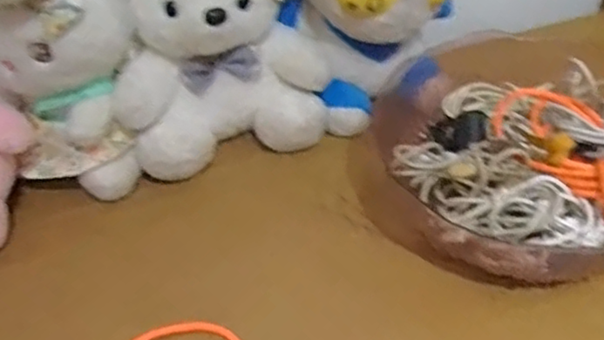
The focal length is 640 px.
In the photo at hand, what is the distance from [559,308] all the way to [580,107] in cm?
16.0

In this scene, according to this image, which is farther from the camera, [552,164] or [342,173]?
[342,173]

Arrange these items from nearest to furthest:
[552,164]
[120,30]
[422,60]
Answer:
1. [552,164]
2. [120,30]
3. [422,60]

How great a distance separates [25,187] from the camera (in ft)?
1.864

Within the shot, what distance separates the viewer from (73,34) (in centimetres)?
48.2

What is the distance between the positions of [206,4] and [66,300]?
25.1cm

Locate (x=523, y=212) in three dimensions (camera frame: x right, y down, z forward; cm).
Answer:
(15.6, 3.0, 44.1)

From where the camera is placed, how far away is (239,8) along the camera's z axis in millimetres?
520

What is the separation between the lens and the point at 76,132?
0.538 meters

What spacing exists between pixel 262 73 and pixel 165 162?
11.6 cm

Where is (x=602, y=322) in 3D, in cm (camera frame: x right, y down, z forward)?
(21.8, 11.0, 45.3)

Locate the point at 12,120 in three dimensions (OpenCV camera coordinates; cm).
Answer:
(-22.0, -3.8, 50.8)

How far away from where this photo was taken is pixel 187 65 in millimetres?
545

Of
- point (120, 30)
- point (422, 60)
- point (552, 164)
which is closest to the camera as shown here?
point (552, 164)

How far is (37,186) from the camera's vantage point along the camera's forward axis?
572mm

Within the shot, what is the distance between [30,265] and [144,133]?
136mm

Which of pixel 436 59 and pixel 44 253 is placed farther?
pixel 436 59

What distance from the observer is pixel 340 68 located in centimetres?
59.2

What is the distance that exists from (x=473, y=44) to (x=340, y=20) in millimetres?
148

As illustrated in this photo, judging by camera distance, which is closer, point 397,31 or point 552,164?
point 552,164

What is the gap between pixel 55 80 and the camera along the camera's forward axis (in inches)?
20.03

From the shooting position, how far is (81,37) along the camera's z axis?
0.489 m

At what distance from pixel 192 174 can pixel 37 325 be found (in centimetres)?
17.4
